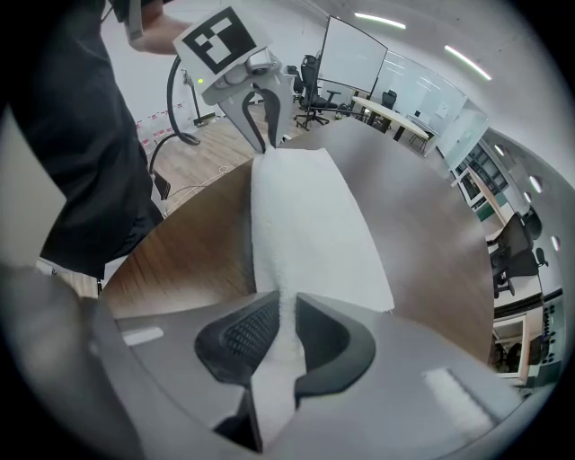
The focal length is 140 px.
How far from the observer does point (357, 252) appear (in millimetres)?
144

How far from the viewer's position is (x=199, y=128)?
1776 millimetres

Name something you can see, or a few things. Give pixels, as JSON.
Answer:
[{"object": "table", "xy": [431, 216]}, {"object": "towel", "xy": [305, 225]}]

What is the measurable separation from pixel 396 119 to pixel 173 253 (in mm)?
1831

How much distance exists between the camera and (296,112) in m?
2.37

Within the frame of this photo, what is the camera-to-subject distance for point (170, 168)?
124.4cm

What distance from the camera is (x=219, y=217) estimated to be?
16.0 centimetres

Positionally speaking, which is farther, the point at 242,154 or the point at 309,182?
the point at 242,154

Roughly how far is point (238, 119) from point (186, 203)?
14.0cm

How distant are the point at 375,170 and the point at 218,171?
1464 mm

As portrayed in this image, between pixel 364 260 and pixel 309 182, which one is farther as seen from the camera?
pixel 309 182

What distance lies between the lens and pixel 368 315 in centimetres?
6.4

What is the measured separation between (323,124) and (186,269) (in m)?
2.86

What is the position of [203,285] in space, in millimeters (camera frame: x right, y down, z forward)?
(-89, 60, 118)

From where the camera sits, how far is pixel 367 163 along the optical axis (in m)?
0.28

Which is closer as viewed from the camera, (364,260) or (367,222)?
(364,260)

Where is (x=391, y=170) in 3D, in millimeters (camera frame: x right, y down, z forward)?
(255, -142, 282)

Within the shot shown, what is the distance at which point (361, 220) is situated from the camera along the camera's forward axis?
0.17 meters
